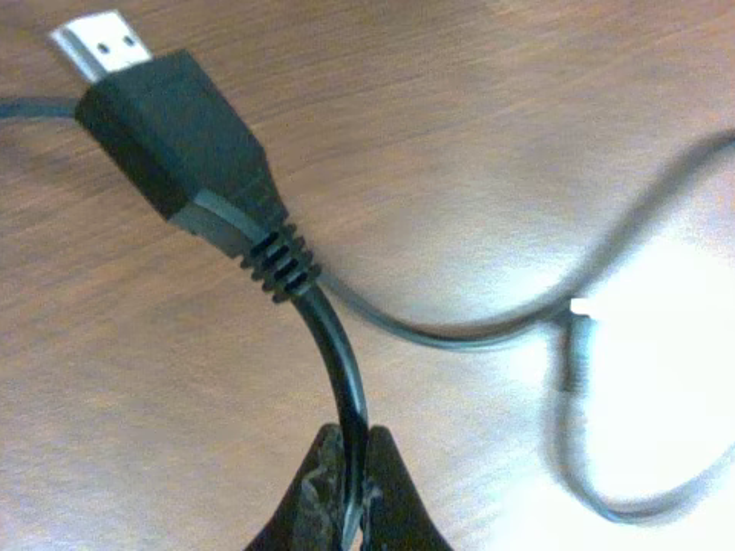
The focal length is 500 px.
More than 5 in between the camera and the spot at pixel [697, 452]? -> Yep
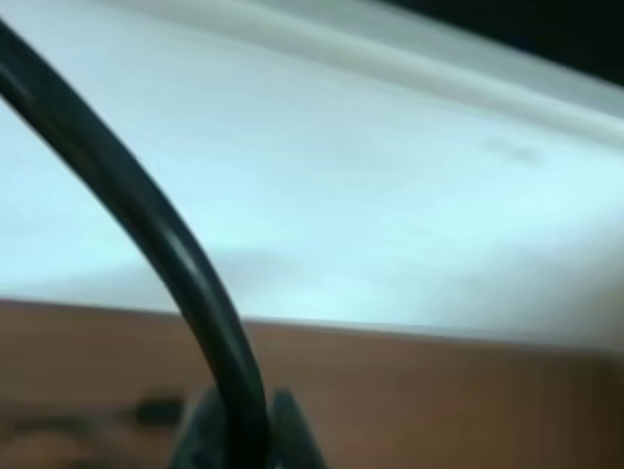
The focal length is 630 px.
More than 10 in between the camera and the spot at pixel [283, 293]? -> Yep
